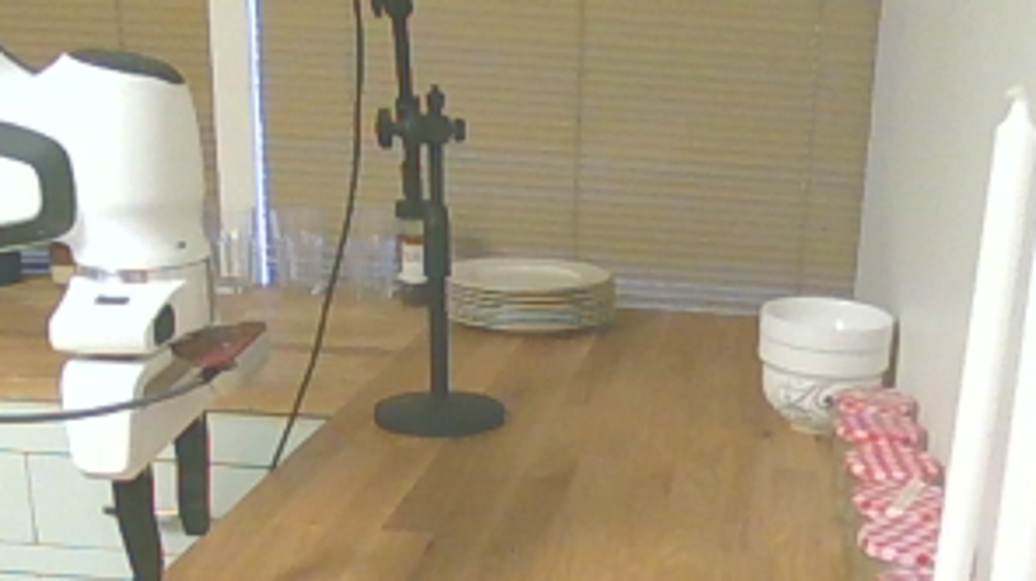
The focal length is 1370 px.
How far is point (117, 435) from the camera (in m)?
0.859
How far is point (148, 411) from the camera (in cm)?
89.7
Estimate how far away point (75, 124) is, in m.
0.849
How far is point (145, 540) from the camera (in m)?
0.935
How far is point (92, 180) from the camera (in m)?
0.858
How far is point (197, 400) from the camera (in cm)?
98.2
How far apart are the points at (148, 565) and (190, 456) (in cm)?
10.1
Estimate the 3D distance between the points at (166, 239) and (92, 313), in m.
0.067
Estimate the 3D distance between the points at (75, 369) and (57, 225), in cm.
9.2
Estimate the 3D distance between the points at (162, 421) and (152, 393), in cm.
2.4
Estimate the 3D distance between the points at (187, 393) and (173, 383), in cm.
2.6
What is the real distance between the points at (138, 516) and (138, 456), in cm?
6.0
